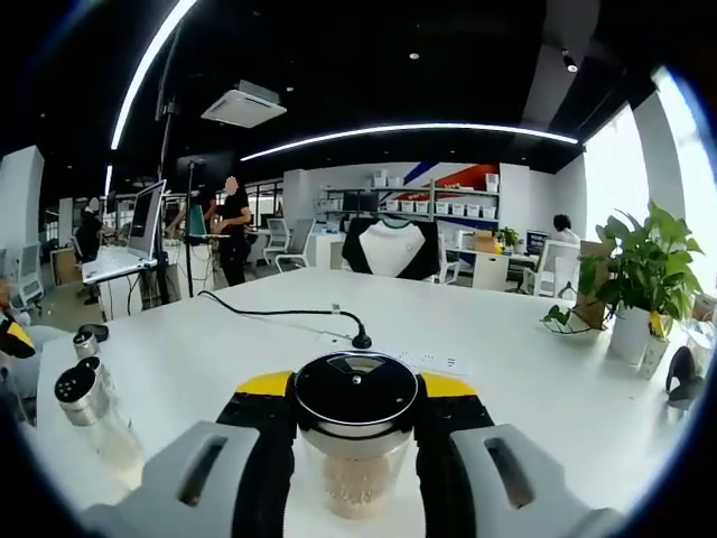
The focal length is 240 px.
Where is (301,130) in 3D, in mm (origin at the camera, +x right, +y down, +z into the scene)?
(-1017, -2610, 3861)

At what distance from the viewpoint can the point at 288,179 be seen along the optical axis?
537.6cm

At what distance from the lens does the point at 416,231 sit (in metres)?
1.072

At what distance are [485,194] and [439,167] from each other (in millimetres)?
1230

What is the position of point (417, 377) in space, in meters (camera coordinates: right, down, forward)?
(0.028, 0.049, 0.096)

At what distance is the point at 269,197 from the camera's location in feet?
18.185

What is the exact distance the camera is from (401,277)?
104.2 cm

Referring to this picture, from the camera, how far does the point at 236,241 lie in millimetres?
2061

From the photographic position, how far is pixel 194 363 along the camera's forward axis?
0.299 m

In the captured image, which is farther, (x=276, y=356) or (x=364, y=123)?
(x=364, y=123)

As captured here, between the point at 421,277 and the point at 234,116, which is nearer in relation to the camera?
the point at 421,277

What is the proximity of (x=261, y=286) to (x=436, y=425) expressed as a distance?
787 millimetres

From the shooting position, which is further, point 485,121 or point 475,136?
point 475,136

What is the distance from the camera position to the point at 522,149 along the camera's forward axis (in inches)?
133.65

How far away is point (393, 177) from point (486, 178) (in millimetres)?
2113

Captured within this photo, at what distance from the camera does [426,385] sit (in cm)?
8.9

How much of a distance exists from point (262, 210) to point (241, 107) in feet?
11.590

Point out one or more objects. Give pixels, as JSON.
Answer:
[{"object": "microphone cable", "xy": [361, 337]}, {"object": "clear seasoning bottle", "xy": [356, 484]}, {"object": "potted plant", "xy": [641, 280]}]
